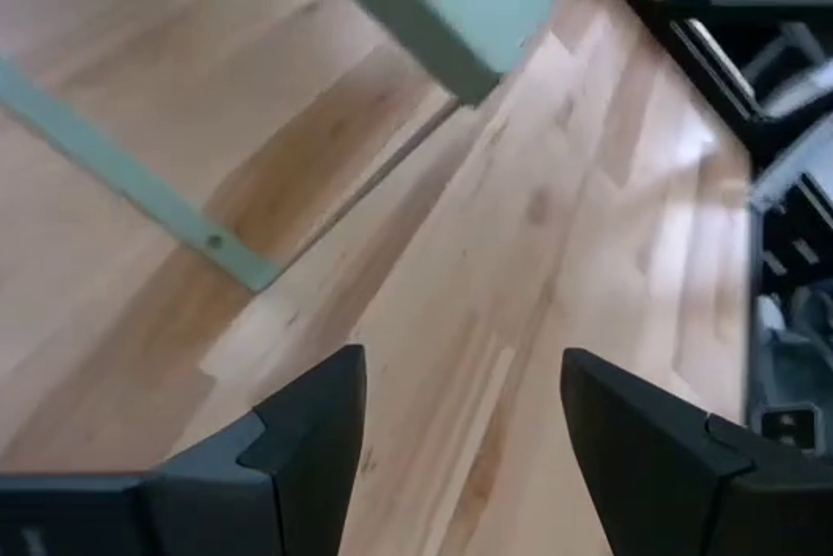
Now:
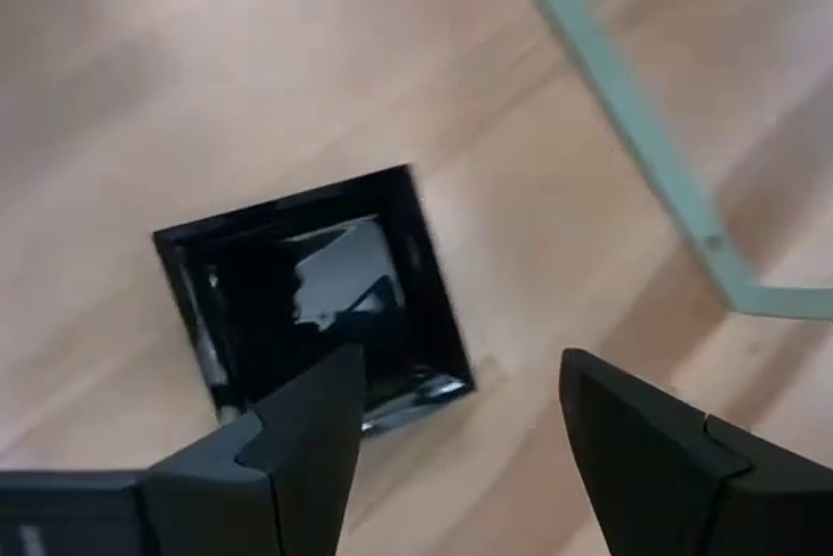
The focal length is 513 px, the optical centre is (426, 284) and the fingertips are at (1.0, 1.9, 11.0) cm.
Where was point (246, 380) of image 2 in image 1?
out of view
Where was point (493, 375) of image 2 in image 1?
out of view
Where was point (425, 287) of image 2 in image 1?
out of view
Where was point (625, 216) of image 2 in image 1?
[105, 228]
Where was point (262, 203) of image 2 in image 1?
out of view
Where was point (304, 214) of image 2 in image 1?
out of view
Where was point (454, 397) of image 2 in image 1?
out of view
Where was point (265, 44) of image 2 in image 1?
out of view
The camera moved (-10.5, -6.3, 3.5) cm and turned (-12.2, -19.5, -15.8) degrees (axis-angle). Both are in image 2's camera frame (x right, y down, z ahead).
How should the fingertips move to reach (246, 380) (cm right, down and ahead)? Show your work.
In image 1: out of view, so can't triangulate
Depth ~ 12.8 cm
Right of the camera = (x - centre x) * depth / focal length = (246 - 426) * 12.8 / 513 = -4.5 cm
Down from the camera = (y - centre y) * depth / focal length = (380 - 284) * 12.8 / 513 = 2.4 cm
Offset = (right, down, depth) - fingertips = (-4.5, 2.4, 12.8) - (1.0, 1.9, 11.0) = (-5.5, 0.5, 1.8) cm
Would the fingertips close on that exact spot? no
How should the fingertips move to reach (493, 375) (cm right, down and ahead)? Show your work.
In image 1: out of view, so can't triangulate
Depth ~ 15.5 cm
Right of the camera = (x - centre x) * depth / focal length = (493 - 426) * 15.5 / 513 = 2.0 cm
Down from the camera = (y - centre y) * depth / focal length = (375 - 284) * 15.5 / 513 = 2.7 cm
Offset = (right, down, depth) - fingertips = (2.0, 2.7, 15.5) - (1.0, 1.9, 11.0) = (1.0, 0.8, 4.5) cm
Would the fingertips close on that exact spot? no
